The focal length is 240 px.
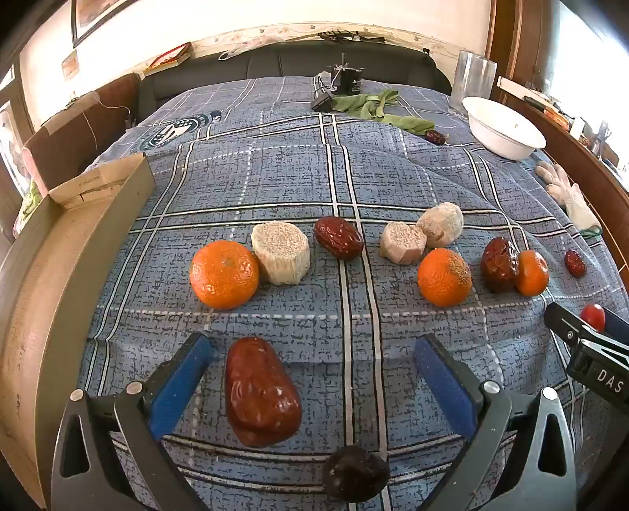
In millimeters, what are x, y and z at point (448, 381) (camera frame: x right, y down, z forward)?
(49, 43, 71)

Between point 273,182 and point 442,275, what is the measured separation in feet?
0.472

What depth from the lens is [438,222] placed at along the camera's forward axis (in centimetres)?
13.6

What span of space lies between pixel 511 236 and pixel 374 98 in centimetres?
30.9

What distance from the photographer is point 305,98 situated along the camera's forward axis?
343 mm

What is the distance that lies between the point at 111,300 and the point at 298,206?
0.150m

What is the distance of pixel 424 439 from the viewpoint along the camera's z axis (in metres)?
0.081

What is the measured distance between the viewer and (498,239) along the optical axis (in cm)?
13.0

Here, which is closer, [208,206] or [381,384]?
[381,384]

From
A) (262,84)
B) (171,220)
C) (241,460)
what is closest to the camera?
(241,460)

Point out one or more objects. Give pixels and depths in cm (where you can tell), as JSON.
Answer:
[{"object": "large red date", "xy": [262, 393], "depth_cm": 7.7}, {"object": "cardboard box", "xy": [59, 252]}, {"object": "dark fruit", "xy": [356, 478]}]

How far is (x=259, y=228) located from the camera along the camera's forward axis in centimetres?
12.5

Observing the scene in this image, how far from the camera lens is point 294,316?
121 millimetres

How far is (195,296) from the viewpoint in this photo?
0.416 feet

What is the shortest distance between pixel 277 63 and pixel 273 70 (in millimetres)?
45

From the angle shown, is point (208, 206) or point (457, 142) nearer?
point (208, 206)

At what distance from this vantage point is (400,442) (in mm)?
81

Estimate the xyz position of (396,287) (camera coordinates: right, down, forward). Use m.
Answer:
(0.047, 0.013, 0.130)
